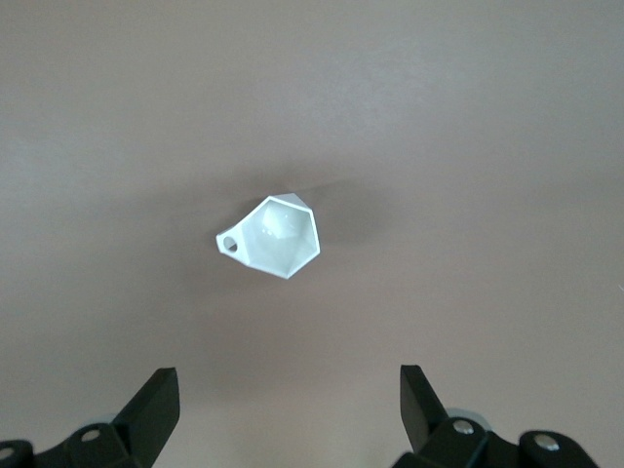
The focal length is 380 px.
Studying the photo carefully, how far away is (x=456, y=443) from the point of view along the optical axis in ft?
0.320

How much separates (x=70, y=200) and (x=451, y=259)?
489mm

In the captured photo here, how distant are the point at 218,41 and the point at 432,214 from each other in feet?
1.057

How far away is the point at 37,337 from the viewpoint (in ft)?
1.706

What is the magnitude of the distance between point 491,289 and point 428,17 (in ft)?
1.115

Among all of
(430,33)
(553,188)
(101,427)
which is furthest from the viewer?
(553,188)

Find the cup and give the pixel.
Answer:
[274,236]

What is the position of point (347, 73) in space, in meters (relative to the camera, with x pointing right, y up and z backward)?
(0.038, 0.185, -0.429)

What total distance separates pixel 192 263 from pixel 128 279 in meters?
0.091

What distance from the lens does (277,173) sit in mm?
459

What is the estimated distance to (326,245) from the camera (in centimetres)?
48.2

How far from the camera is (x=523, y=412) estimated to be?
1.779ft

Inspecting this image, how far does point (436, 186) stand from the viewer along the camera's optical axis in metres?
0.461

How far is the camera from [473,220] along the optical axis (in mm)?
471

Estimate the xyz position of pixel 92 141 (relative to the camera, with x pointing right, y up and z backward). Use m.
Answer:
(-0.268, 0.113, -0.451)

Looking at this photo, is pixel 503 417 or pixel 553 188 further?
pixel 503 417

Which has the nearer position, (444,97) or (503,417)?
(444,97)

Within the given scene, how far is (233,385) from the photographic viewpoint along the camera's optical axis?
53.6cm
